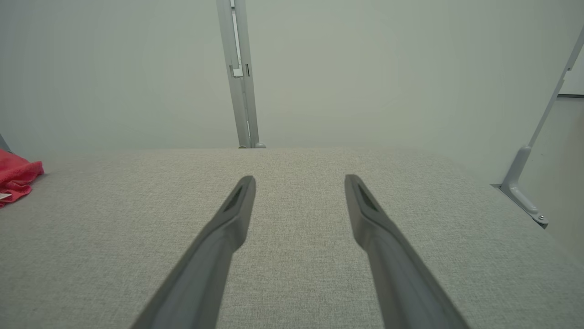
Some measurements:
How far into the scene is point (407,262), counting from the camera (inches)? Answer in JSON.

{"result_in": 2.6}

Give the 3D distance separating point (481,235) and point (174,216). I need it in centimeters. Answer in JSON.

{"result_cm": 37.3}

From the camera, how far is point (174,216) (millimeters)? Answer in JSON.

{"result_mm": 286}

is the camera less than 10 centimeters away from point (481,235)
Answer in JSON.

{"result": false}

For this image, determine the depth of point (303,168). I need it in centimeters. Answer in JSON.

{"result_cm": 39.2}

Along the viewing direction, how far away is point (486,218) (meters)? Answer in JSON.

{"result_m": 0.286}

